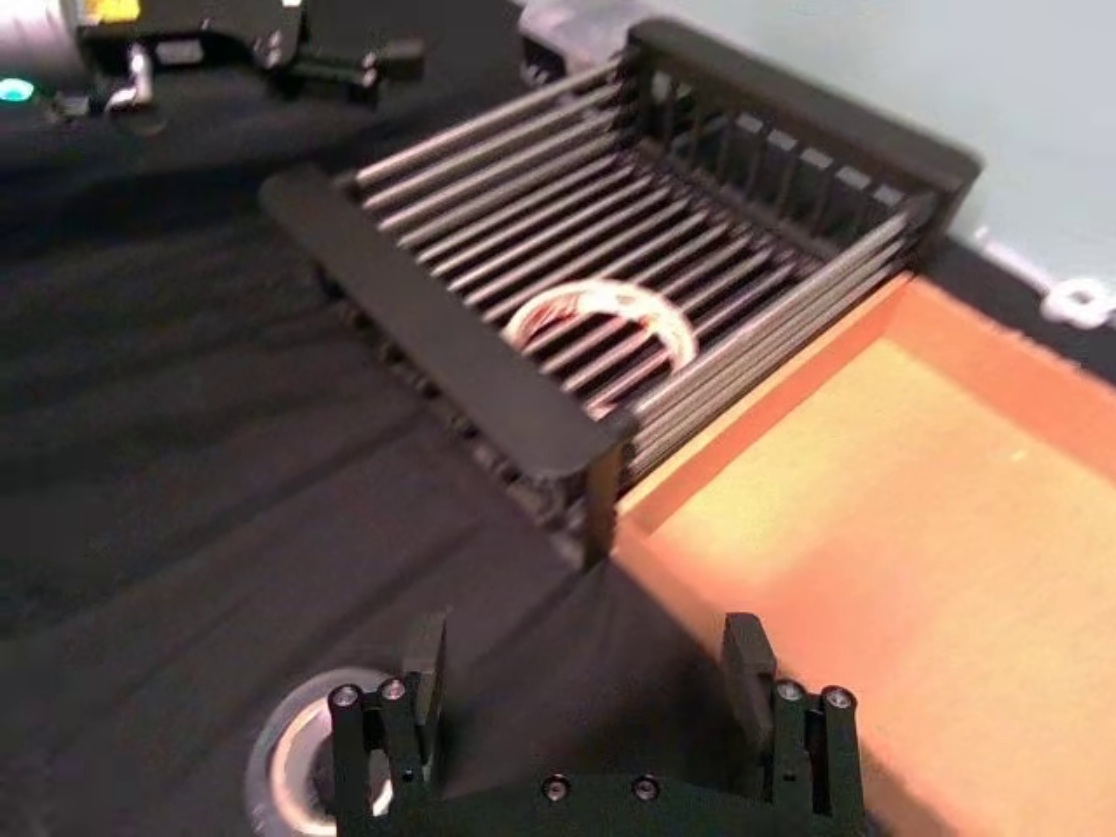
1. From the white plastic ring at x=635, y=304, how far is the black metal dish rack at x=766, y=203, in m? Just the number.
0.116
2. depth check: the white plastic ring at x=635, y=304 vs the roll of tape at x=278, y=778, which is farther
white plastic ring
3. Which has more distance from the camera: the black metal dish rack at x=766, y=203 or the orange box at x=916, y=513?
black metal dish rack
